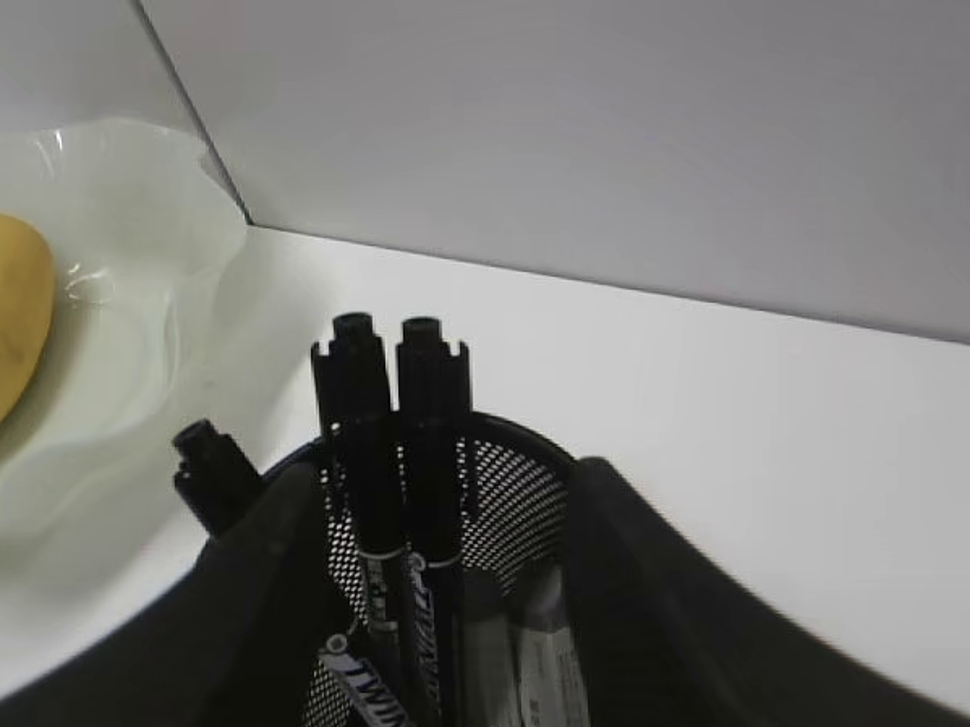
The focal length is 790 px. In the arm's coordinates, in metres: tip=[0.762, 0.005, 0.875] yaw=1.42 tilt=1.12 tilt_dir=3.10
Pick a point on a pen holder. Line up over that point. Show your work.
Pen holder: at (522, 535)
Where the gripper would land: (478, 592)
Offset right in the image ≈ 0.008 m
Offset up in the image ≈ 0.016 m
Image right, in the arm's axes = (cos(yaw), sin(yaw)) = (cos(1.42), sin(1.42)) = (0.150, 0.989)
Image up, in the arm's axes = (-sin(yaw), cos(yaw)) = (-0.989, 0.150)
Move = offset right × image right + offset up × image up = 0.008 × (0.150, 0.989) + 0.016 × (-0.989, 0.150) = (-0.015, 0.010) m
Target = tip + move = (0.762, 0.005) + (-0.015, 0.010) = (0.747, 0.015) m
Distance to move = √((-0.015)² + 0.010²) = 0.018 m
Lined up to begin with (within 0.02 m)? 0.018 < 0.02, so yes
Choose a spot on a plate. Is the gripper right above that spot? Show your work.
Plate: at (144, 233)
Where the gripper would land: (478, 592)
Offset right in the image ≈ -0.147 m
Offset up in the image ≈ 0.199 m
Image right, in the arm's axes = (cos(yaw), sin(yaw)) = (cos(1.42), sin(1.42)) = (0.150, 0.989)
Image up, in the arm's axes = (-sin(yaw), cos(yaw)) = (-0.989, 0.150)
Move = offset right × image right + offset up × image up = -0.147 × (0.150, 0.989) + 0.199 × (-0.989, 0.150) = (-0.219, -0.116) m
Target = tip + move = (0.762, 0.005) + (-0.219, -0.116) = (0.543, -0.111) m
Distance to move = √((-0.219)² + (-0.116)²) = 0.248 m
Lined up (within 0.02 m)? 0.248 ≥ 0.02, so no
